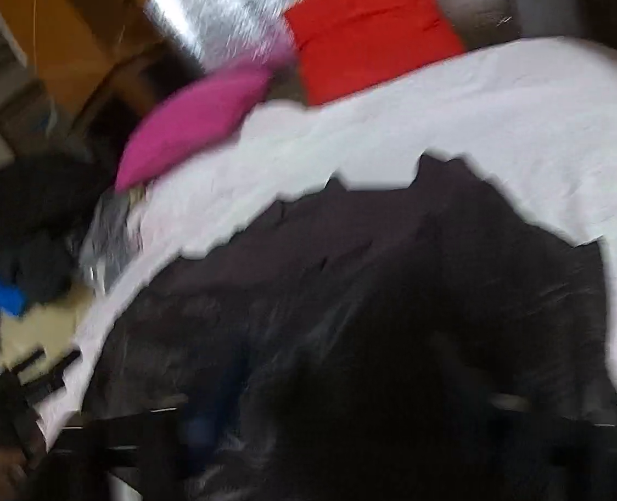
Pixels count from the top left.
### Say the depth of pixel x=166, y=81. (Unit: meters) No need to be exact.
~0.95 meters

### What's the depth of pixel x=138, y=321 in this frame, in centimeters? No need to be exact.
~34 centimeters

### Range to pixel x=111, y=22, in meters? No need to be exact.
~0.77 meters

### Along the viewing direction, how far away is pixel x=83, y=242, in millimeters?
~731 millimeters

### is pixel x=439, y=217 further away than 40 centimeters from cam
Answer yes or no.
no

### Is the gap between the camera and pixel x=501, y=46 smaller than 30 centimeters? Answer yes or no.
no

